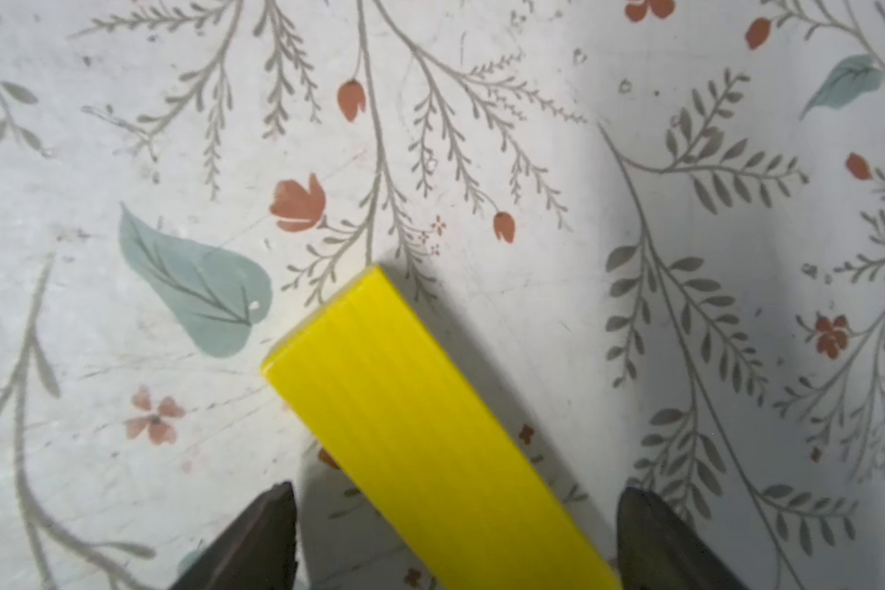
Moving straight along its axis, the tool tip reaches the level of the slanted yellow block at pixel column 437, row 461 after 0.006 meters.
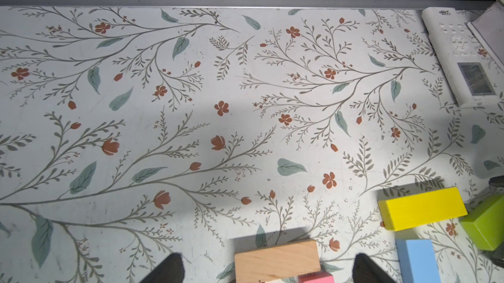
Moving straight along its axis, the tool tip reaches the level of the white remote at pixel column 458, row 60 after 0.235 meters.
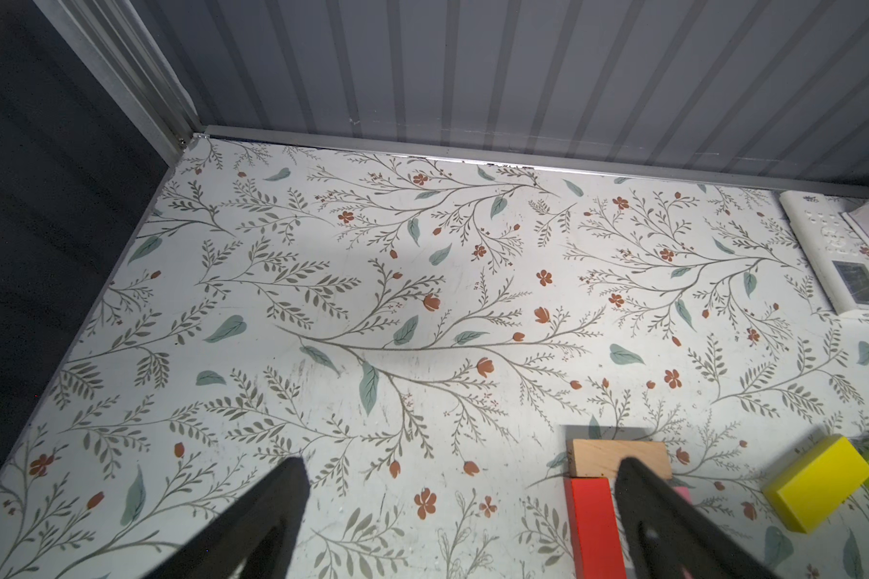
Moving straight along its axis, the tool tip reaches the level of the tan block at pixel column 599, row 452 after 0.106 meters.
